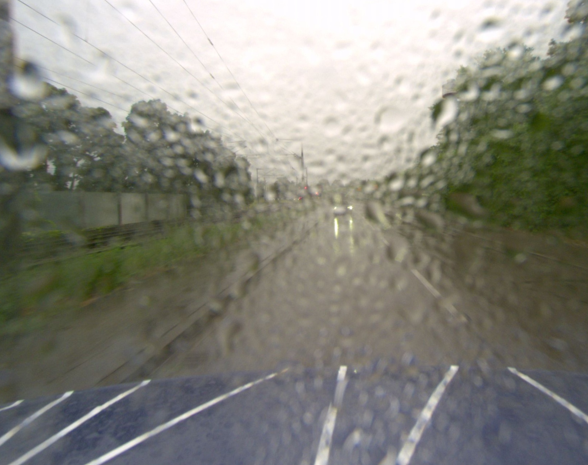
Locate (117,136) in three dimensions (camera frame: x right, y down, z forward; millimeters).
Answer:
(-9660, -5429, 19706)

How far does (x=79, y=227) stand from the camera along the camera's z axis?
665 inches

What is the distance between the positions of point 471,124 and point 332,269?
105 feet

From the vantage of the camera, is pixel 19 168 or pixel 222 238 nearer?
pixel 222 238

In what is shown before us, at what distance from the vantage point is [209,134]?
115 ft

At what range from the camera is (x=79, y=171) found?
18.1 metres

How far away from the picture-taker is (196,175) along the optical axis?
33620 millimetres

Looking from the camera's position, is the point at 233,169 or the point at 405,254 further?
the point at 233,169

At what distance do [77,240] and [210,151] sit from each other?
21.1 meters

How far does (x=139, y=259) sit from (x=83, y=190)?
13703 mm

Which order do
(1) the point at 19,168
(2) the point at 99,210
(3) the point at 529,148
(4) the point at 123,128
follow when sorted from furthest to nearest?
(4) the point at 123,128 → (2) the point at 99,210 → (1) the point at 19,168 → (3) the point at 529,148

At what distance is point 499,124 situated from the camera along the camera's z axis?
100ft

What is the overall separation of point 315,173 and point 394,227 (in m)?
17.3

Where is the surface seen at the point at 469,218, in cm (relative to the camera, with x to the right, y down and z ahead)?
(969, -77, 1677)

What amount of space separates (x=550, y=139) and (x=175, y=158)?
2384 centimetres

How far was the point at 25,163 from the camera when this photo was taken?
17.4 m

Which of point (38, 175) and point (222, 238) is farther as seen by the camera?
point (38, 175)

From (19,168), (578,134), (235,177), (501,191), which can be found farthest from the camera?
(235,177)

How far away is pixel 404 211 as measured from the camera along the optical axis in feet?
102

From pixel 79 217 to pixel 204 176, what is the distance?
60.1ft

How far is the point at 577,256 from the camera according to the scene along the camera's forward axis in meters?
7.25

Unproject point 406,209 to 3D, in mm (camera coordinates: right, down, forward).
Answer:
(12232, -2521, 33816)

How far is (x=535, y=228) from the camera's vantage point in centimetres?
1019
